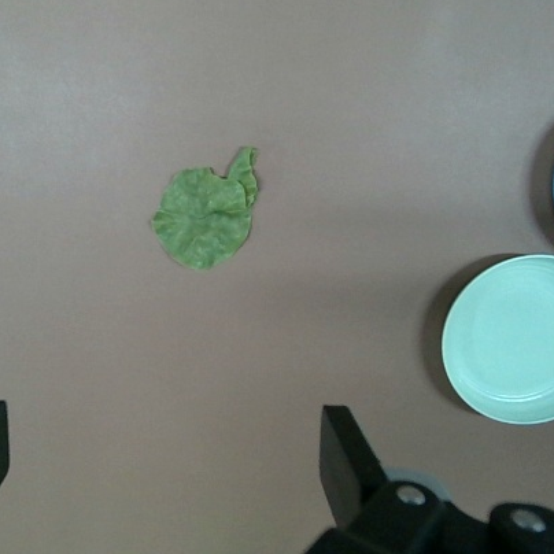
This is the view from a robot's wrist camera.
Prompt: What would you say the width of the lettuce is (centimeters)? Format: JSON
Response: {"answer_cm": 12.1}

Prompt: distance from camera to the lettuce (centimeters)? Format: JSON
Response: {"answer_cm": 60.1}

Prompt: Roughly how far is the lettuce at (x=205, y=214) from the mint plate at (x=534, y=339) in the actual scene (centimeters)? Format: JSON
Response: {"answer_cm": 40.6}

